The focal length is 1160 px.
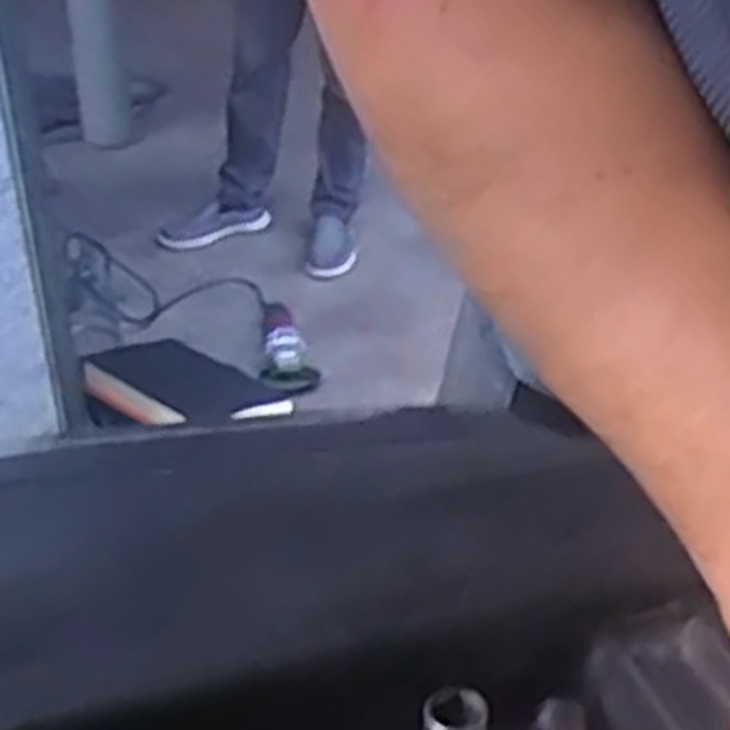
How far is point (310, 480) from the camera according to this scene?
1.365 ft

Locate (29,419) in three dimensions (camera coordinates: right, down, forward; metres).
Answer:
(-0.463, 0.079, 1.662)

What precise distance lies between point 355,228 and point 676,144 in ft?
7.86

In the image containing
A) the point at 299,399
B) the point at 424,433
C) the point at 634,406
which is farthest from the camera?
the point at 299,399

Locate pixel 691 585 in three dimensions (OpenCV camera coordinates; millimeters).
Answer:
(90, 61, 312)

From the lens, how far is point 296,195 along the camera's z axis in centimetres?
274.3

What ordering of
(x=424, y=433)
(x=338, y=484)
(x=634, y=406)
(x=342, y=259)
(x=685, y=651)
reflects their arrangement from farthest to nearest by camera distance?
(x=342, y=259) > (x=424, y=433) > (x=338, y=484) > (x=685, y=651) > (x=634, y=406)

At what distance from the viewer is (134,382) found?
85.08 inches

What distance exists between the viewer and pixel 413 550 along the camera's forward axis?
1.163 feet

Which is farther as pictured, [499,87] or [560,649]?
[560,649]

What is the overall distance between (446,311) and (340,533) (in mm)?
2020

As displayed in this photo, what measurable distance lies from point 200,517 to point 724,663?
0.18 meters

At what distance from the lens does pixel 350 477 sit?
414 mm

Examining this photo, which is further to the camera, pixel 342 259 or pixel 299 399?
pixel 342 259

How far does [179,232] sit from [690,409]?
8.451 ft

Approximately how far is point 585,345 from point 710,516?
0.05 m

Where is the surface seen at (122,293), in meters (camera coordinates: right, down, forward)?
(-0.515, -0.150, 2.573)

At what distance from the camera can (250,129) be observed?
267.7 centimetres

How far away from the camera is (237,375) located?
7.664 feet

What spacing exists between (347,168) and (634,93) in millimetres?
2469

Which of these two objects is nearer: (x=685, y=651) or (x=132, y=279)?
(x=685, y=651)

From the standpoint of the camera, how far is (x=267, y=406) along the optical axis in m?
1.88

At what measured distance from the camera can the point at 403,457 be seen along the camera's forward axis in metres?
0.43
